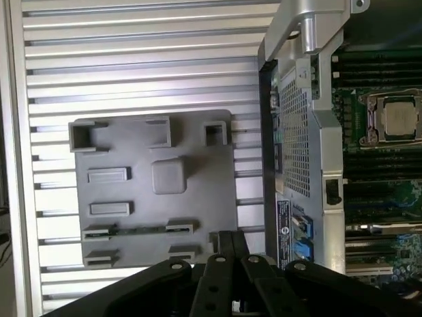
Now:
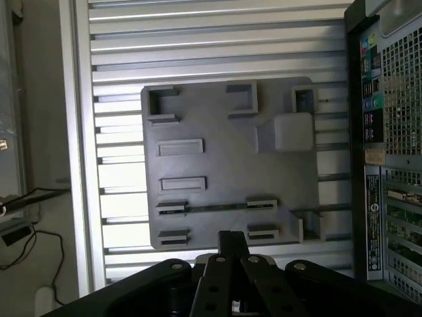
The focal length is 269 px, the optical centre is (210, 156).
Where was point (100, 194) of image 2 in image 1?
[37, 216]
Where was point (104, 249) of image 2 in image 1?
[41, 268]
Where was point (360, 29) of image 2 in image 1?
[267, 68]
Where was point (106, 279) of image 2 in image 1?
[43, 296]
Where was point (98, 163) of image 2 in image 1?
[35, 188]
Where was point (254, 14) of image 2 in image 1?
[177, 51]
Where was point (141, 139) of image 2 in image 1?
[74, 167]
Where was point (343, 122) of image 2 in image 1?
[259, 151]
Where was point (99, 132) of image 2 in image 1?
[36, 159]
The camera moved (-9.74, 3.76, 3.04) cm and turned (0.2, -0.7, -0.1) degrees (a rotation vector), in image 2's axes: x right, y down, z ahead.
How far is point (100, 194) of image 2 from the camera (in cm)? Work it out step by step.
In image 1: (37, 216)
Lens distortion: small
Corrected for the turn = (37, 216) rotated by (-0.2, 0.7, 0.1) degrees = (41, 216)
Disparity in x = 41 - 100 = -59 px
Pixels from centre = 41 - 210 = -169 px
Depth = (focal length × move right - pixels from centre × move ahead) / disparity = (269 × (-9.74) - (-169) × 3.04) / (-59) = (-2620.06 - (-513.76)) / (-59) = -2106.3 / (-59) = 35.7 cm
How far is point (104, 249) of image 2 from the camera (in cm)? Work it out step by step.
In image 1: (41, 268)
Lens distortion: small
Corrected for the turn = (41, 268) rotated by (-0.2, 0.7, 0.1) degrees = (45, 268)
Disparity in x = 45 - 104 = -59 px
Pixels from centre = 45 - 210 = -165 px
Depth = (focal length × move right - pixels from centre × move ahead) / disparity = (269 × (-9.74) - (-165) × 3.04) / (-59) = (-2620.06 - (-501.6)) / (-59) = -2118.46 / (-59) = 35.9 cm
